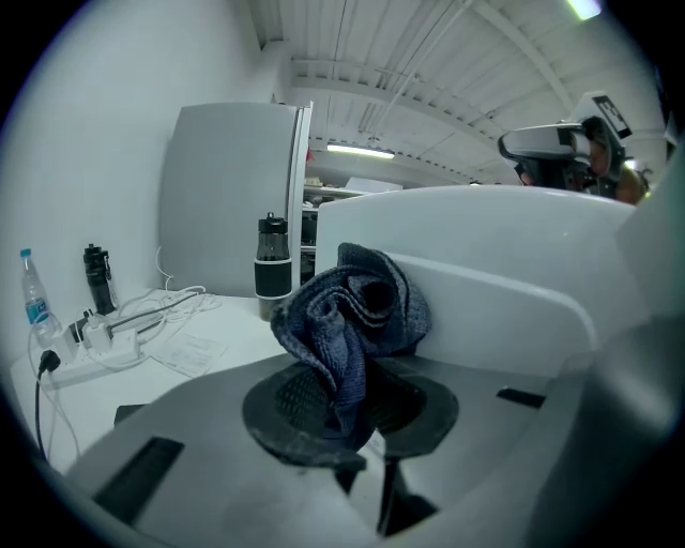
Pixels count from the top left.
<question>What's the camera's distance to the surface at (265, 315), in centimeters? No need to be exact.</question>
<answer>38 cm</answer>
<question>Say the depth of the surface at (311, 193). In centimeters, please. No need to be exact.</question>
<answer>323 cm</answer>
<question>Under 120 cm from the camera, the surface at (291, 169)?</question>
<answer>Yep</answer>
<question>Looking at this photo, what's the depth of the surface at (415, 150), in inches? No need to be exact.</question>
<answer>109 in</answer>
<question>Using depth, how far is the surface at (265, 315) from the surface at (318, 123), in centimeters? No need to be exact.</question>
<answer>324 cm</answer>
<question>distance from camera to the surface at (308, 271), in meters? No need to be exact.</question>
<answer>2.08 m</answer>
